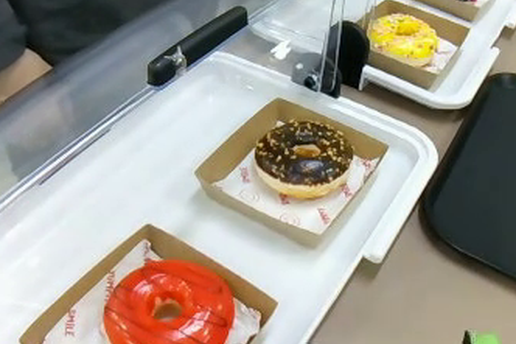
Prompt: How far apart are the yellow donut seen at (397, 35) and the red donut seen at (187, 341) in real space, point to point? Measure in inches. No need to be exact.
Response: 19

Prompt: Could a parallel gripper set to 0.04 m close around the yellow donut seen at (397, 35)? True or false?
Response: false

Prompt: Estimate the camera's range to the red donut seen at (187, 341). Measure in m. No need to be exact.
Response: 0.38

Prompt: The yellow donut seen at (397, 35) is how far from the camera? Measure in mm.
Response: 701

